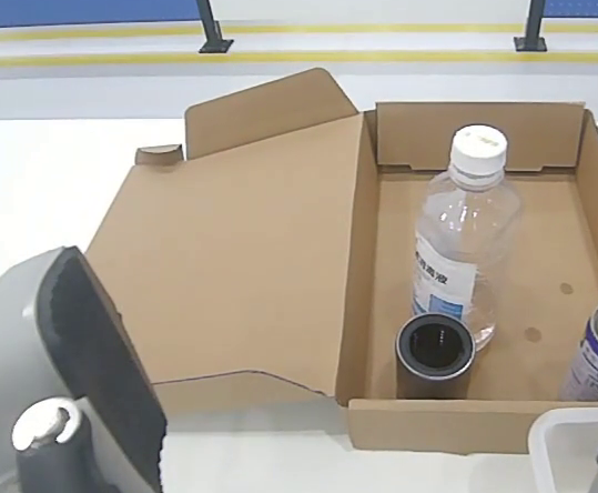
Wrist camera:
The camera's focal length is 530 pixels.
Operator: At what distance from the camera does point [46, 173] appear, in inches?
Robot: 25.2
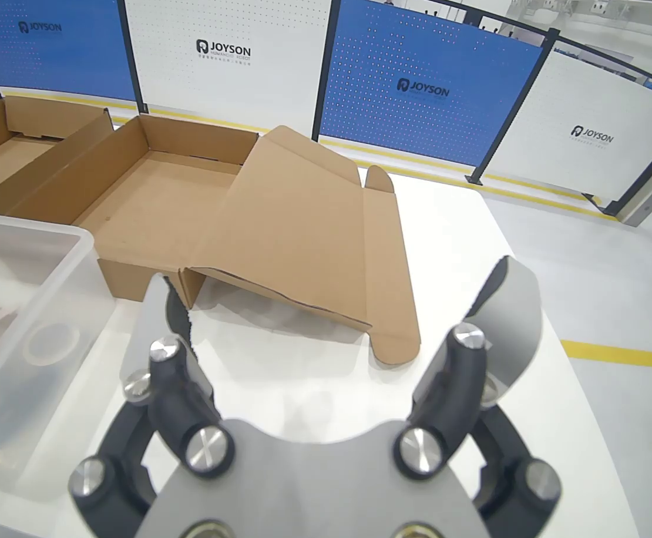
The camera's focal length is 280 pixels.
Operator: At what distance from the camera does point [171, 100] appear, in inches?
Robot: 86.5
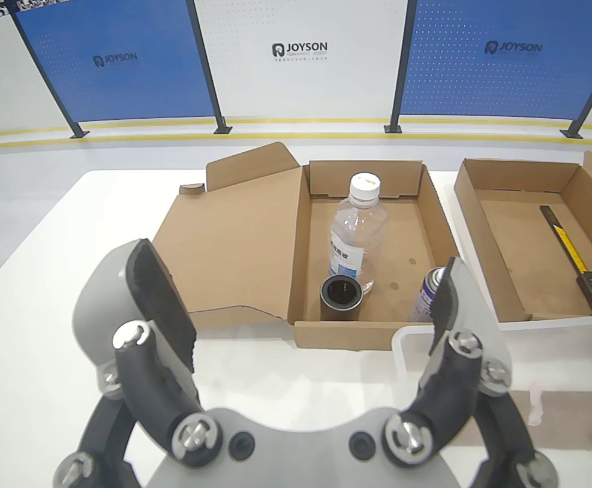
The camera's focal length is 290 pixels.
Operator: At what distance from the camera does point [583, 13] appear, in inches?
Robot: 62.4
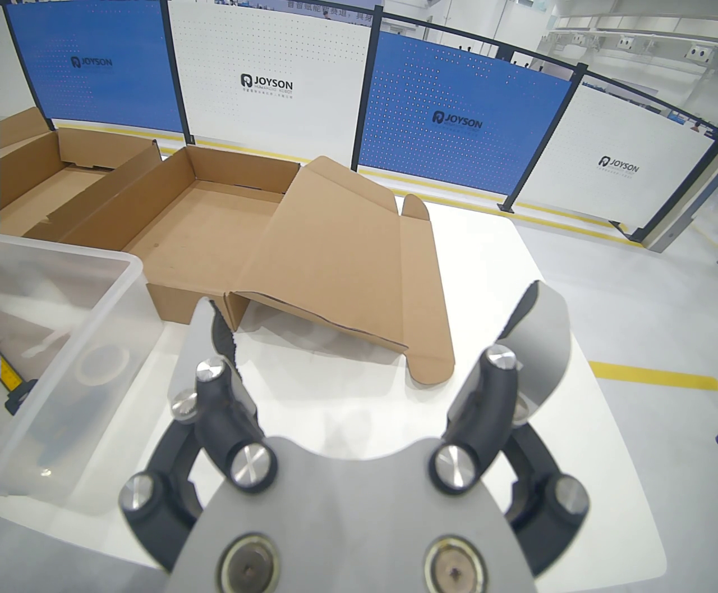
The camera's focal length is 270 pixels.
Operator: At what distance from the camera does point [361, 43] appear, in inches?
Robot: 69.4
